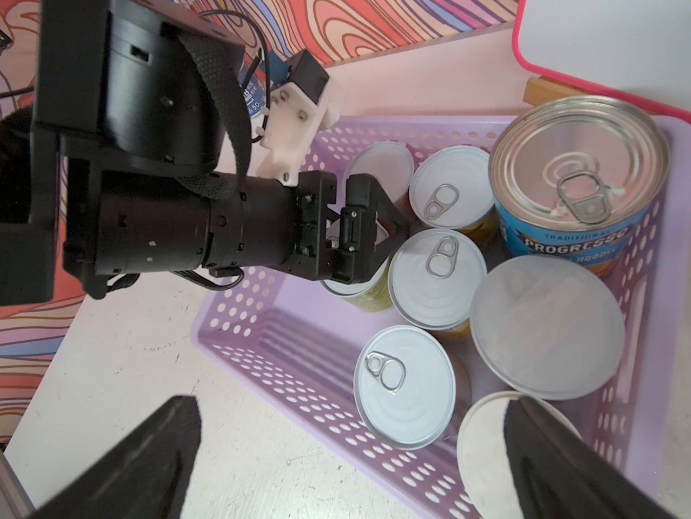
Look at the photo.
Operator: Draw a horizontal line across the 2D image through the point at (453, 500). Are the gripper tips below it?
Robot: No.
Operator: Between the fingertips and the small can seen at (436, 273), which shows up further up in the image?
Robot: The small can seen at (436, 273) is further up in the image.
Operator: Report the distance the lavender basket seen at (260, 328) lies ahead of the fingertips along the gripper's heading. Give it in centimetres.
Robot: The lavender basket seen at (260, 328) is 22 centimetres ahead.
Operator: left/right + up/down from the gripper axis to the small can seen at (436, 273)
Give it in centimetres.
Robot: In the gripper frame, pointing the fingers straight at the small can seen at (436, 273) calls for a shift of 6 centimetres to the right and 5 centimetres down.
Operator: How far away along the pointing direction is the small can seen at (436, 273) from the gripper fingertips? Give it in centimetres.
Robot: 15 centimetres ahead.
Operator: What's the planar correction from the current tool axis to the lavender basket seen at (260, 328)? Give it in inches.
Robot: The in-plane displacement from the gripper axis to the lavender basket seen at (260, 328) amounts to 5 inches to the left and 7 inches down.
